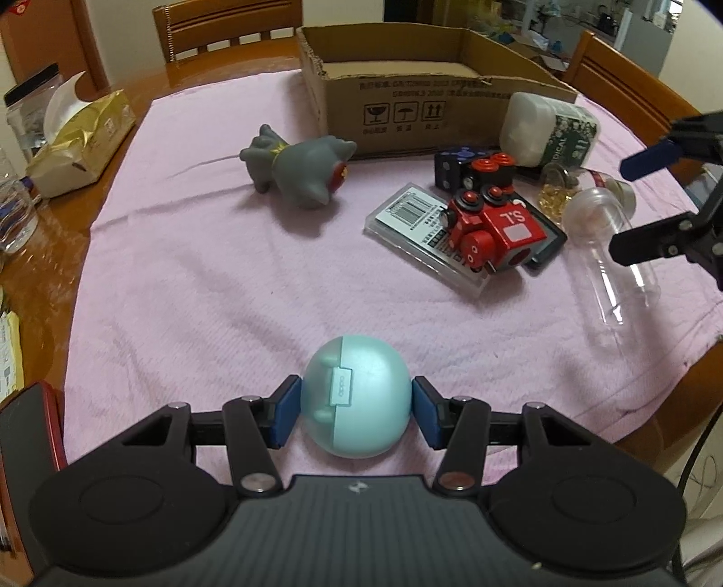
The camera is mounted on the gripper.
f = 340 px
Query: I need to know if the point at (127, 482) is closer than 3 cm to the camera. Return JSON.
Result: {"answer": false}
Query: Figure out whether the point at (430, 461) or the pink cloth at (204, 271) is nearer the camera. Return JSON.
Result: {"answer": "point at (430, 461)"}
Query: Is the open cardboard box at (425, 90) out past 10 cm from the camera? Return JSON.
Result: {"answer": true}
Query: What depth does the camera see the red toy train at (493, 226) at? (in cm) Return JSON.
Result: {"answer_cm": 17.5}
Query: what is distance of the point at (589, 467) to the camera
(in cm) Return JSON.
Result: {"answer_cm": 5.5}
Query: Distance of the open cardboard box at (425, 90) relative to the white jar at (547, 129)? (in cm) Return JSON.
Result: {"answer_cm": 10.3}
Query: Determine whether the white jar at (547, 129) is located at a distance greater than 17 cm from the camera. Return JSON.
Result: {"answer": true}
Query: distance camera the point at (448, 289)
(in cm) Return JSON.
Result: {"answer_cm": 19.8}
